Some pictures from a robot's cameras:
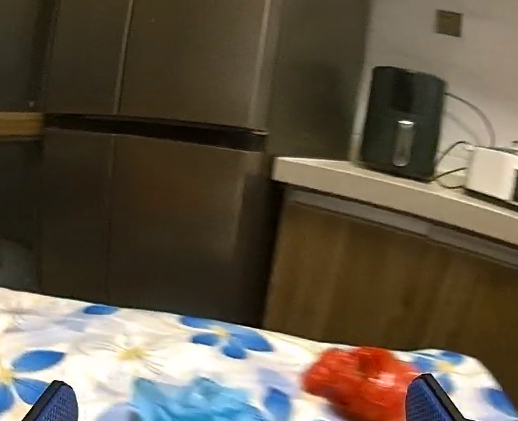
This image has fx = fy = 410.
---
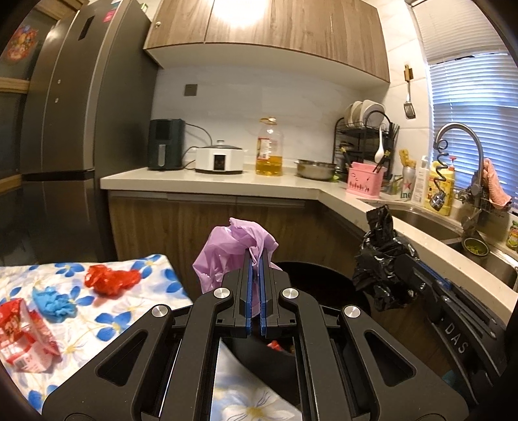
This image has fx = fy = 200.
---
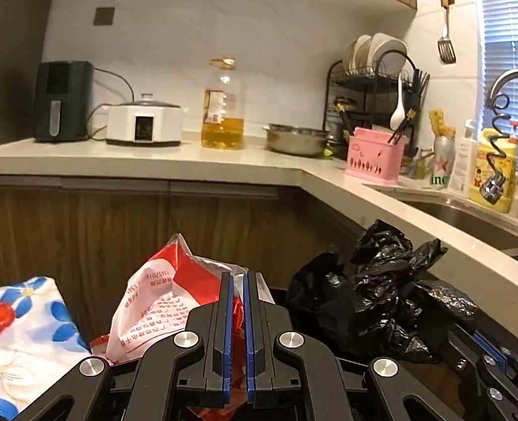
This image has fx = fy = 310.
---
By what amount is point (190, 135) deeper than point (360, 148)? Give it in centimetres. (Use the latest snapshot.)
It's 42.6cm farther away.

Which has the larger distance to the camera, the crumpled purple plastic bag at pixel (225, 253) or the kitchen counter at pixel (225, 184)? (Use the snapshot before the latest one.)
The kitchen counter is deeper.

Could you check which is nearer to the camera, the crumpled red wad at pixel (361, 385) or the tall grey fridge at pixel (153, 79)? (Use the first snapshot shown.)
That's the crumpled red wad.

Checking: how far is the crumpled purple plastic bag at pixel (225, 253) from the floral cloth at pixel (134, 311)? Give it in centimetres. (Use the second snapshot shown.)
It comes to 31.0cm.

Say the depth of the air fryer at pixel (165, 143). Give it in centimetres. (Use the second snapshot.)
97.6cm.

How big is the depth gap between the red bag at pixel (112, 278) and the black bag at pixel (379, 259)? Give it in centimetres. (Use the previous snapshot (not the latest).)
Roughly 15.2cm.

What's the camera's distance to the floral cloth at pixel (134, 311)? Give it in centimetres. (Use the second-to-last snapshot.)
It's 28.3cm away.

